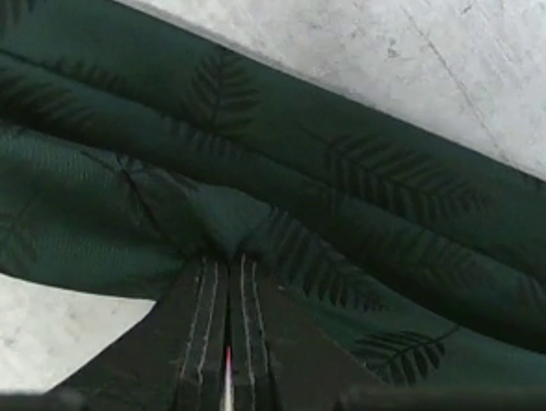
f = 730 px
distance from camera to the spot at <422, 15>? Round it. Don't use digits. fifteen centimetres
distance from camera to the spot at <381, 318>? Round it. Don't use digits. seventeen centimetres
distance from camera to the spot at <455, 298>? Round it. Don't use digits. seventeen centimetres
distance from camera to the spot at <17, 56>? Round it. Don't use digits. fifteen centimetres
distance from camera to the spot at <533, 147>? Round it. Don't use digits. sixteen centimetres
